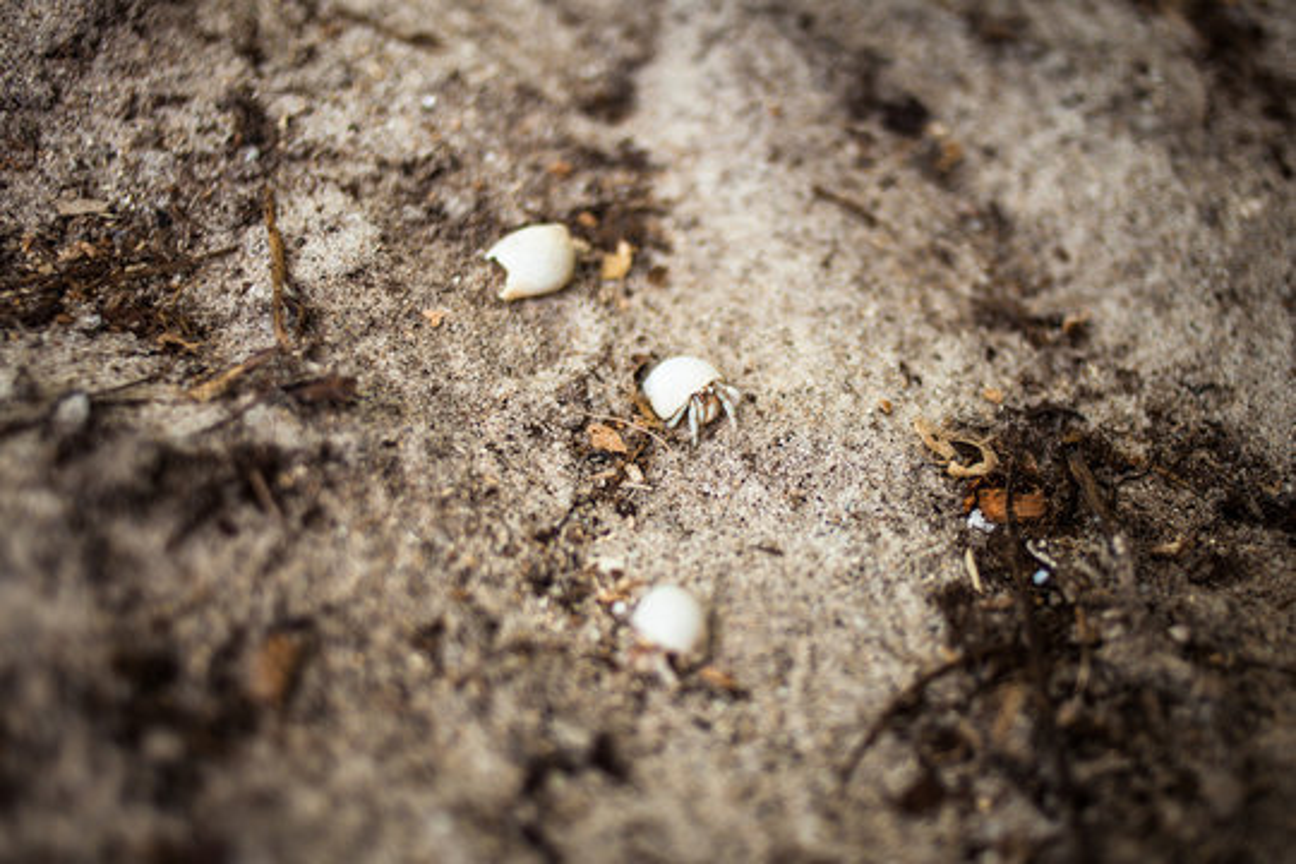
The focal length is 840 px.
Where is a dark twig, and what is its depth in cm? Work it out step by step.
Position in the image: (277, 272)
Endpoints: (267, 186), (286, 351)
Apparent size = sqrt((286 - 267)^2 + (351 - 186)^2) = 166 px
Physical size: about 4.0 cm
Depth = focal length * physical size / apparent size = 840 * 4.0 / 166 = 20.2 cm
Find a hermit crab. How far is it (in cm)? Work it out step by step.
Position in the image: (690, 394)
Endpoints: (644, 380), (735, 409)
Apparent size = sqrt((735 - 644)^2 + (409 - 380)^2) = 96 px
Physical size: about 2.3 cm
Depth = focal length * physical size / apparent size = 840 * 2.3 / 96 = 20.1 cm
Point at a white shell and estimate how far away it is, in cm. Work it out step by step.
Position in the image: (534, 260)
Endpoints: (500, 291), (574, 243)
Apparent size = sqrt((574 - 500)^2 + (291 - 243)^2) = 88 px
Physical size: about 2.2 cm
Depth = focal length * physical size / apparent size = 840 * 2.2 / 88 = 21.0 cm
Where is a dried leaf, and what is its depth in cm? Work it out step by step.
Position in the image: (229, 378)
Endpoints: (190, 397), (277, 349)
Apparent size = sqrt((277 - 190)^2 + (397 - 349)^2) = 99 px
Physical size: about 2.1 cm
Depth = focal length * physical size / apparent size = 840 * 2.1 / 99 = 17.8 cm
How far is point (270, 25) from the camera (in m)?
0.23
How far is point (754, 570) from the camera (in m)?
0.18
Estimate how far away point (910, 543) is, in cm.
18.7
